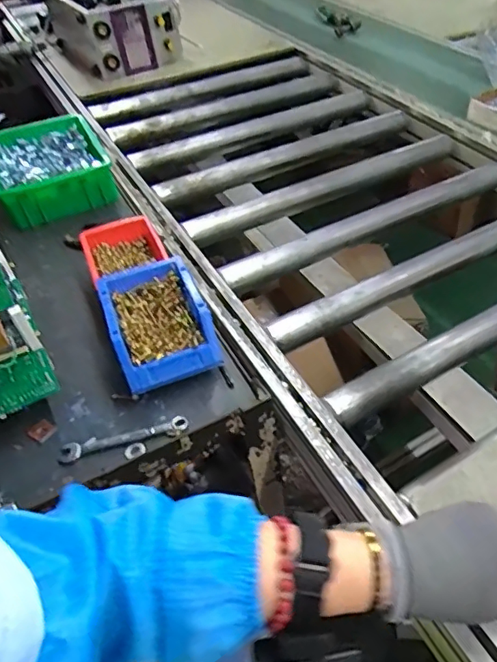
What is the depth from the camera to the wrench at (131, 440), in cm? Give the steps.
Edges: (57, 460), (188, 427)
Actual span across the view ≈ 14.2 cm
Apparent span = √((188 − 57)² + (460 − 427)²) = 135 px
Focal length ≈ 540 px
Distance = focal length × actual span ÷ apparent span = 540 × 14.2 ÷ 135 = 56.8 cm
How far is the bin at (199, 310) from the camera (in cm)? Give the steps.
Edges: (138, 266), (176, 382)
Actual span across the view ≈ 14.6 cm
Apparent span = √((176 − 138)² + (382 − 266)²) = 122 px
Distance = focal length × actual span ÷ apparent span = 540 × 14.6 ÷ 122 = 64.6 cm
